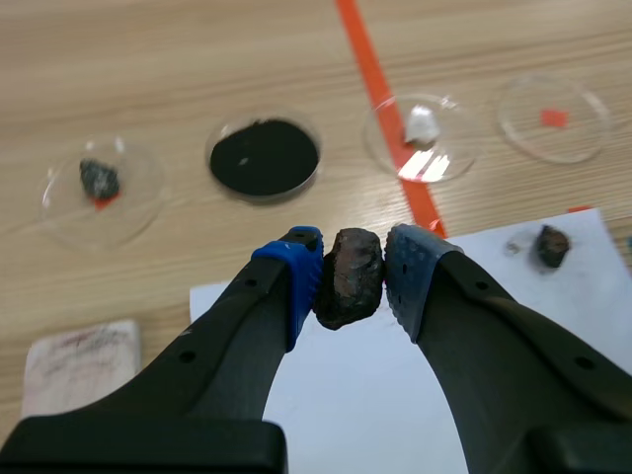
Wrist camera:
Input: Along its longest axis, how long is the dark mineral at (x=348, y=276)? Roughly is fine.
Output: About 4 cm.
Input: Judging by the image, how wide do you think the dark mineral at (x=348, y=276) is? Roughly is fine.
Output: About 2 cm.
